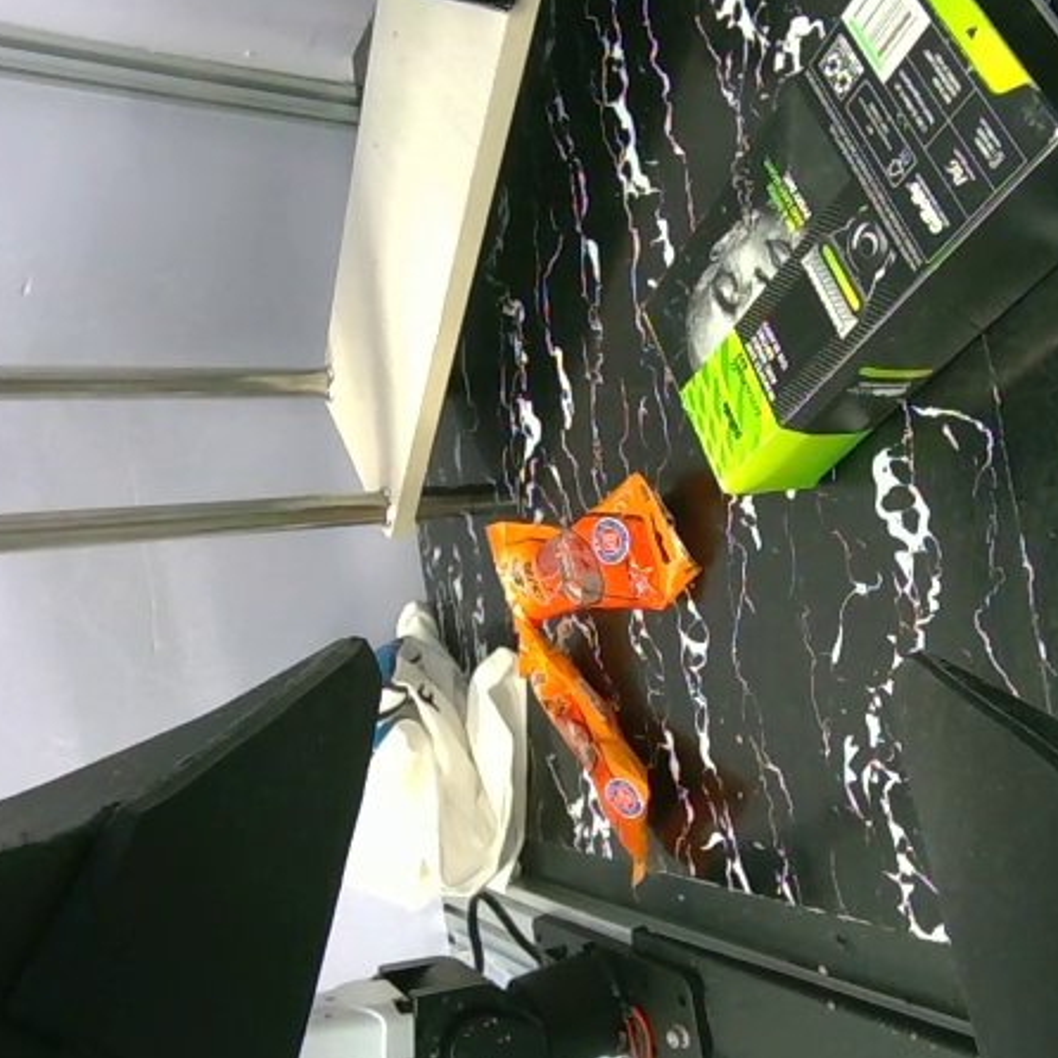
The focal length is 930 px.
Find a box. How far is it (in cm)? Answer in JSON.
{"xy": [947, 145], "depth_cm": 27.7}
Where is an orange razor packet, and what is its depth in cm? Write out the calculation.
Position in the image: (584, 719)
Edge pixels: (531, 624), (649, 843)
Apparent size = √((649 − 531)² + (843 − 624)²) = 249 px
Physical size ≈ 15.5 cm
Depth = focal length × physical size / apparent size = 930 × 15.5 / 249 = 57.9 cm
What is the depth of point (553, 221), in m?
0.58
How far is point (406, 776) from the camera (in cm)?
68.5
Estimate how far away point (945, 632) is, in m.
0.36
